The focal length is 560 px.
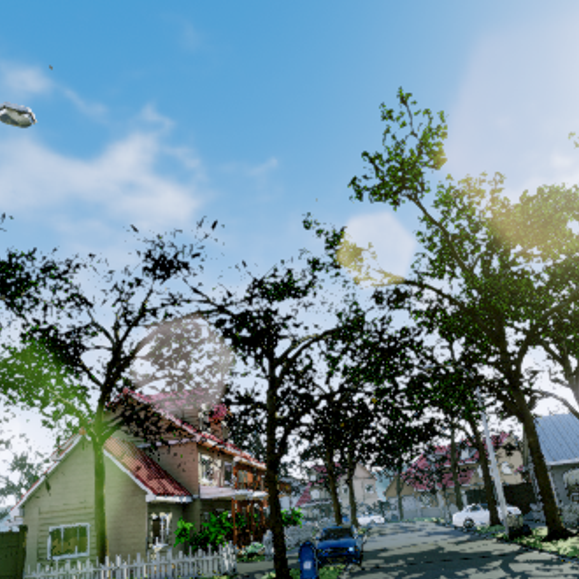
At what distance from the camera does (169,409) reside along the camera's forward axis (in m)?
32.2

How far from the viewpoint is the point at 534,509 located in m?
35.3

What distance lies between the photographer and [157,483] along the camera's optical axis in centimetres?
2670

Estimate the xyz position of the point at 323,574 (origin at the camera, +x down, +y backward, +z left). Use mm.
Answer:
(9439, -18257, -1135)

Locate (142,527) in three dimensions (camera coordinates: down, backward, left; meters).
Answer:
(10.74, -24.97, 6.55)

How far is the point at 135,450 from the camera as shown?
30.2 m

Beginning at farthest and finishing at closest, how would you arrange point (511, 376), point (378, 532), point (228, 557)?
1. point (378, 532)
2. point (511, 376)
3. point (228, 557)

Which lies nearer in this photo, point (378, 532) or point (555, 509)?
point (555, 509)

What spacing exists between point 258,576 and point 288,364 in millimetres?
7832

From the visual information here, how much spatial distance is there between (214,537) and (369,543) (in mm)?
16294

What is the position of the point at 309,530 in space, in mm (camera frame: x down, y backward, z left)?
(19565, -44755, -1647)

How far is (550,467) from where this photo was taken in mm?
36754

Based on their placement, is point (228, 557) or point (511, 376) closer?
point (228, 557)

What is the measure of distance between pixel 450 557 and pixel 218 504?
16272 mm

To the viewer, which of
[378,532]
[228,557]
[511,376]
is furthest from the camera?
[378,532]

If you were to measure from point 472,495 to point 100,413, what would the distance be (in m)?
45.9

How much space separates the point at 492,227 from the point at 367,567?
1337cm

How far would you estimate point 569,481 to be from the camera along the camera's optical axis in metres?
36.0

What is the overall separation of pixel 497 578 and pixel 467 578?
2.87ft

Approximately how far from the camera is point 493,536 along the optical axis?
95.6 feet

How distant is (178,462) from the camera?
30.8 meters

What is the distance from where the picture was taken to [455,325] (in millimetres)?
29046
